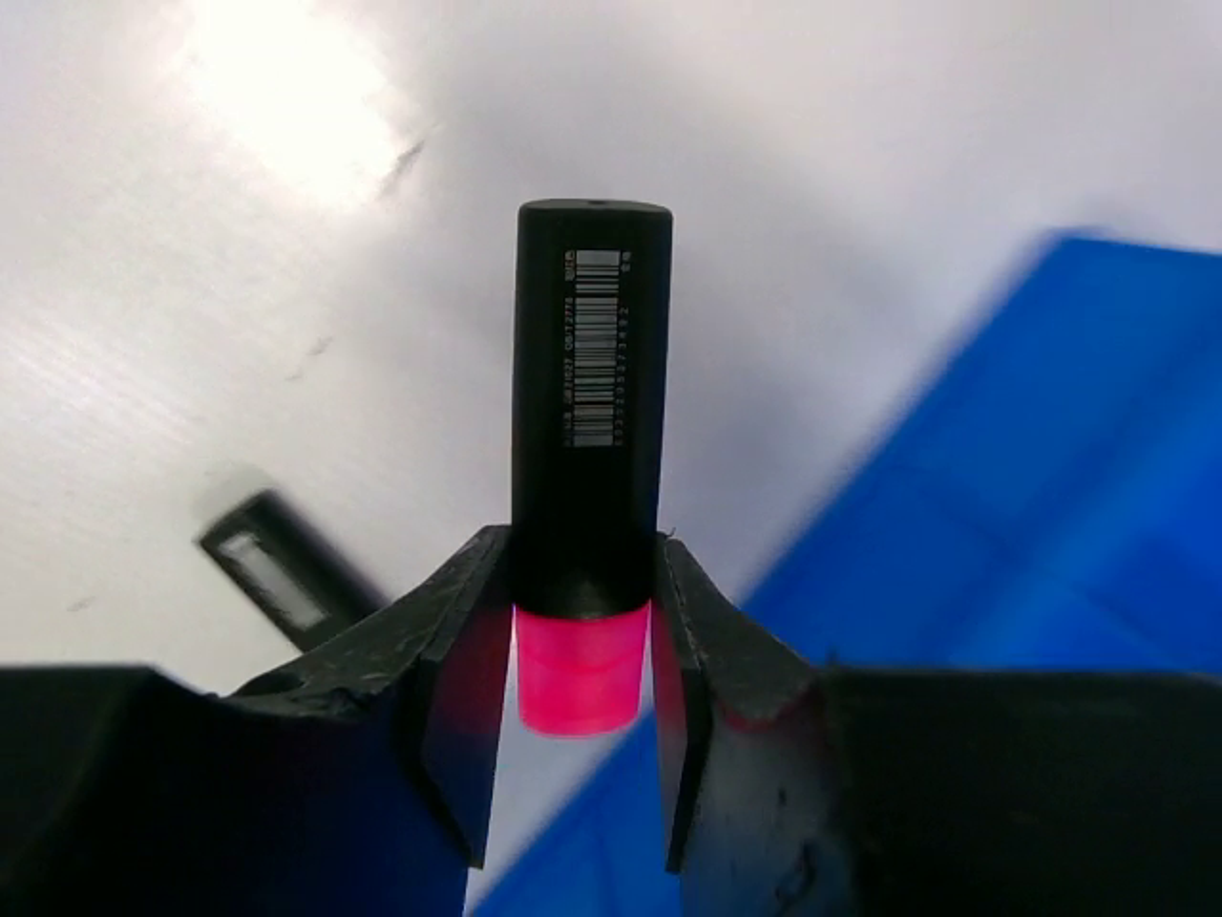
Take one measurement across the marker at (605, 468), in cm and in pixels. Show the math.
True size ≈ 2.7 cm
Edge pixels: (513, 465), (659, 471)
Size in the image = sqrt((659 - 513)^2 + (471 - 465)^2) = 146 px
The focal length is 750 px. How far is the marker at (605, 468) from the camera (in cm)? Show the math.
Distance from the camera = focal length * true size / size in the image = 750 * 2.7 / 146 = 13.9 cm
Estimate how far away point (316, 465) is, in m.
0.215
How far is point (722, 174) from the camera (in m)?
0.204
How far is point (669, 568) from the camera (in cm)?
12.7
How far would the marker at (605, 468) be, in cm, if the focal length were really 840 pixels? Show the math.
Distance from the camera = focal length * true size / size in the image = 840 * 2.7 / 146 = 15.5 cm
